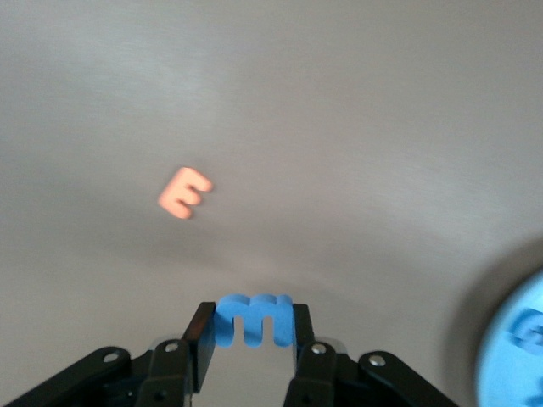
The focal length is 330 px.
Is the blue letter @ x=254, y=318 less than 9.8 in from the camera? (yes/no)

yes

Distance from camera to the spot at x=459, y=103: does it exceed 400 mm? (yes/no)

no

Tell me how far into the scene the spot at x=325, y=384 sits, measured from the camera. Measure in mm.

91 mm

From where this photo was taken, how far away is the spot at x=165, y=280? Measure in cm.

23.4 cm

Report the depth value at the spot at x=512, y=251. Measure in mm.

244 mm

